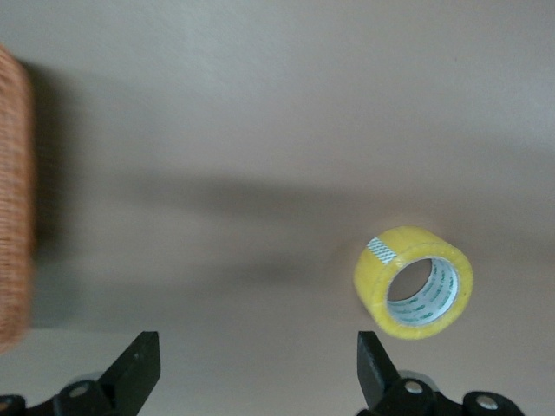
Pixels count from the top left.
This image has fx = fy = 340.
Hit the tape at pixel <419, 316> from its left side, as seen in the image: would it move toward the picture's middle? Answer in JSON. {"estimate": "no"}
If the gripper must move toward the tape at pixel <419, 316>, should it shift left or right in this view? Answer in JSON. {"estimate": "right"}
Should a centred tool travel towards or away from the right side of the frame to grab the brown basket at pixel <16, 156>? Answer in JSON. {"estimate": "away from"}
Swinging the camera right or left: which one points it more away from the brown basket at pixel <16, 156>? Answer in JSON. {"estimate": "right"}
